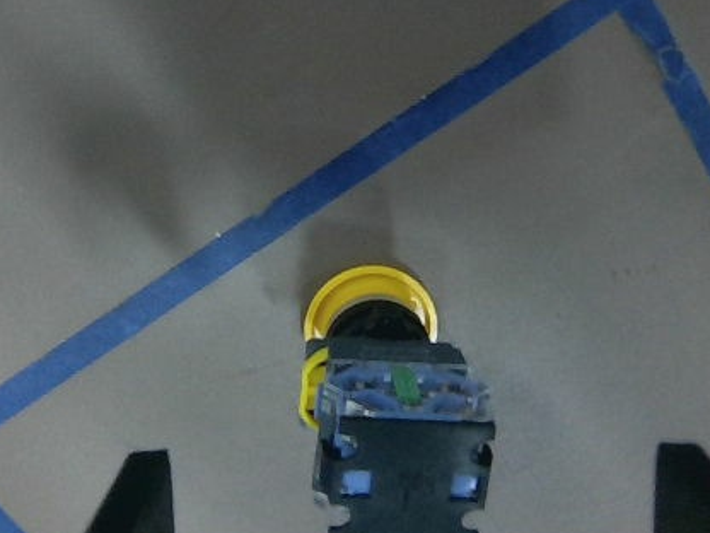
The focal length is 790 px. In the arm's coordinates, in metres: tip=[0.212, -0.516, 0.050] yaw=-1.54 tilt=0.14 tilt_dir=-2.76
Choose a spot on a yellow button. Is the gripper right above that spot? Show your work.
Yellow button: pixel (393, 407)
Where the gripper would land: (405, 453)
Error right in the picture ≈ -0.002 m
Error up in the picture ≈ 0.009 m
Picture right, in the arm's axes = (cos(yaw), sin(yaw)) = (cos(-1.54), sin(-1.54)) = (0.031, -1.000)
Picture up, in the arm's axes = (-sin(yaw), cos(yaw)) = (1.000, 0.031)
Move = error right · picture right + error up · picture up = -0.002 · (0.031, -1.000) + 0.009 · (1.000, 0.031) = (0.009, 0.002) m
Target = tip + move = (0.212, -0.516) + (0.009, 0.002) = (0.221, -0.514) m
Distance to move = √(0.009² + 0.002²) = 0.009 m
Lined up (within 0.02 m)? 0.009 < 0.02, so yes
